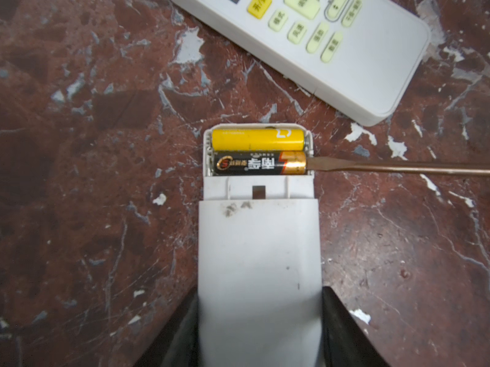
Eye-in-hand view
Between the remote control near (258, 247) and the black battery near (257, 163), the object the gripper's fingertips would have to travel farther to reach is the black battery.
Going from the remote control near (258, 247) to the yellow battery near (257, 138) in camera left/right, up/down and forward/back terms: 1 mm left, 44 mm up and 11 mm forward.
